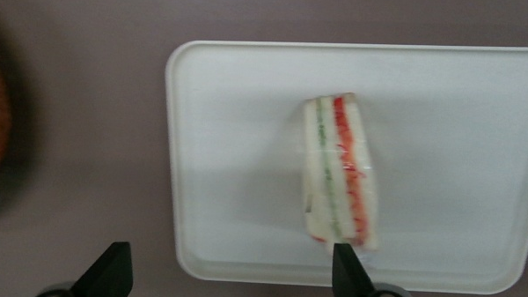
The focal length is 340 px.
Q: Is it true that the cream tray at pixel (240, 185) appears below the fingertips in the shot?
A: No.
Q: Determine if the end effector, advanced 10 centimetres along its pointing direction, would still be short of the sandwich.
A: Yes.
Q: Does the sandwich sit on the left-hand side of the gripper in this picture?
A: No.
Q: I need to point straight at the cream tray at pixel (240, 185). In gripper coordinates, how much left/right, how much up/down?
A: Left: 1 centimetre and down: 3 centimetres.
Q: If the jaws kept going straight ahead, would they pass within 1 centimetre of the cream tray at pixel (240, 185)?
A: No.
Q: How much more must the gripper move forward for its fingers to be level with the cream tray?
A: 20 centimetres.
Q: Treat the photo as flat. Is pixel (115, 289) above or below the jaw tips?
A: Pixel (115, 289) appears below the jaw tips in the photo.
